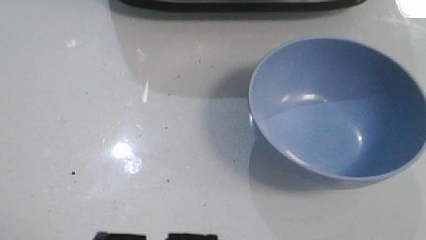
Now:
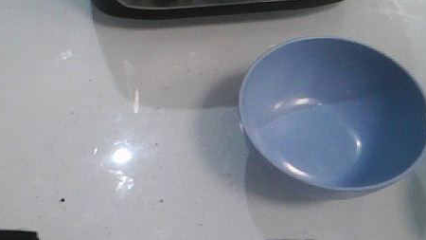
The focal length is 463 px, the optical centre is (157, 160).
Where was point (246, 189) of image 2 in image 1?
[250, 175]
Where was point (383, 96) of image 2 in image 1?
[386, 95]
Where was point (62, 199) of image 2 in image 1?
[73, 172]
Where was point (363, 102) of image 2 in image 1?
[366, 101]
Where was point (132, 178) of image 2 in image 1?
[140, 158]
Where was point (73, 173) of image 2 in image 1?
[84, 150]
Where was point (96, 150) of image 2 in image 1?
[107, 130]
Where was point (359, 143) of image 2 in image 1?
[360, 138]
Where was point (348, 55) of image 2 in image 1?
[355, 54]
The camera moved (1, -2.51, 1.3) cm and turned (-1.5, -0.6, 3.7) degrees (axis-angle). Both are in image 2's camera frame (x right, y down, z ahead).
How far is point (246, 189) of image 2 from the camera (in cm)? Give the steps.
Match in image 1: (250, 175)
Lens distortion: small
Without the rotation = (250, 175) rotated by (1.5, 0.6, -3.7) degrees = (255, 157)
Shift in y = 157 - 189 = -32 px
Pixels from centre = 157 - 160 = -3 px
Depth = (focal length * move down - pixels from centre * move ahead) / shift = (463 * (-2.51) - (-3) * 1.3) / (-32) = (-1162.13 - (-3.9)) / (-32) = -1158.23 / (-32) = 36.2 cm
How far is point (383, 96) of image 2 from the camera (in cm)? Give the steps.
Match in image 1: (386, 95)
Lens distortion: small
Without the rotation = (386, 95) rotated by (1.5, 0.6, -3.7) degrees = (388, 67)
Shift in y = 67 - 96 = -29 px
Pixels from centre = 67 - 160 = -93 px
Depth = (focal length * move down - pixels from centre * move ahead) / shift = (463 * (-2.51) - (-93) * 1.3) / (-29) = (-1162.13 - (-120.9)) / (-29) = -1041.23 / (-29) = 35.9 cm
